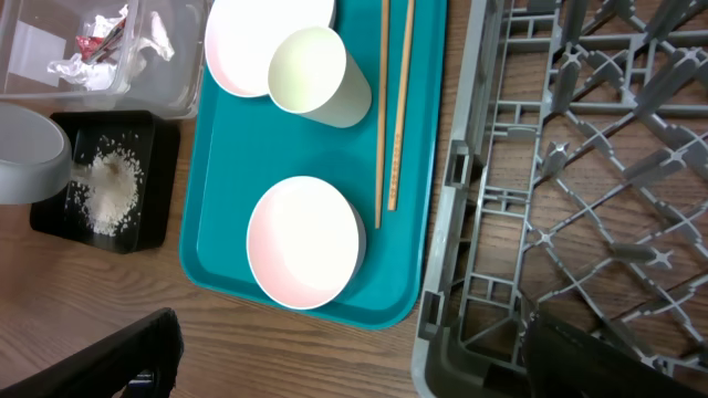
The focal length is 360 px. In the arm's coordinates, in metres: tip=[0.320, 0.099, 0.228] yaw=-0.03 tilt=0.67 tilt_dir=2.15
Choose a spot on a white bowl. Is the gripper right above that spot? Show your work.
White bowl: pixel (305, 237)
Where the gripper would land: (446, 276)
Offset right in the image ≈ -0.155 m
Offset up in the image ≈ 0.023 m
Image right, in the arm's axes = (cos(yaw), sin(yaw)) = (cos(-0.03), sin(-0.03)) = (1.000, -0.030)
Image up, in the arm's axes = (-sin(yaw), cos(yaw)) = (0.030, 1.000)
Move = offset right × image right + offset up × image up = -0.155 × (1.000, -0.030) + 0.023 × (0.030, 1.000) = (-0.154, 0.028) m
Goal = tip + move = (0.320, 0.099) + (-0.154, 0.028) = (0.166, 0.127) m
Distance to move = √((-0.154)² + 0.028²) = 0.157 m
Lined up (within 0.02 m)? 0.157 ≥ 0.02, so no
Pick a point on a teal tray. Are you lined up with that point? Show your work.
Teal tray: pixel (261, 145)
Where the gripper would land: (446, 276)
Offset right in the image ≈ -0.226 m
Offset up in the image ≈ 0.128 m
Image right, in the arm's axes = (cos(yaw), sin(yaw)) = (cos(-0.03), sin(-0.03)) = (1.000, -0.030)
Image up, in the arm's axes = (-sin(yaw), cos(yaw)) = (0.030, 1.000)
Move = offset right × image right + offset up × image up = -0.226 × (1.000, -0.030) + 0.128 × (0.030, 1.000) = (-0.222, 0.135) m
Goal = tip + move = (0.320, 0.099) + (-0.222, 0.135) = (0.098, 0.234) m
Distance to move = √((-0.222)² + 0.135²) = 0.260 m
Lined up (within 0.02 m)? 0.260 ≥ 0.02, so no
